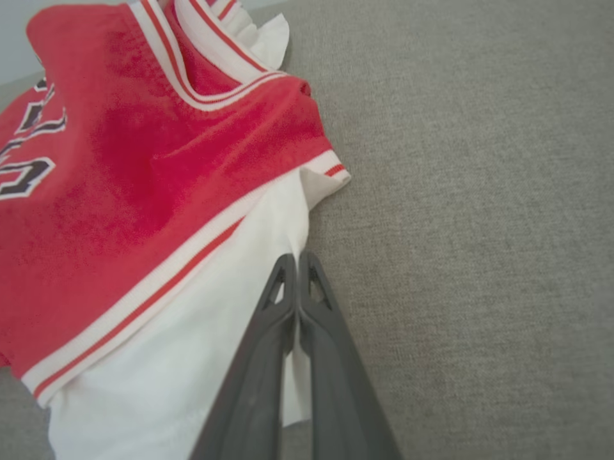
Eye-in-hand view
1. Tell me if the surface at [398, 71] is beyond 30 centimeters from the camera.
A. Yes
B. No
B.
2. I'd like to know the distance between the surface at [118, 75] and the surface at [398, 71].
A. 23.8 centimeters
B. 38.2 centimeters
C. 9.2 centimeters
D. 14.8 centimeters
D.
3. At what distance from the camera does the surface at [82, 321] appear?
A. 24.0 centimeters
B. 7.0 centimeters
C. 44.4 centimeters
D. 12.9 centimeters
D.
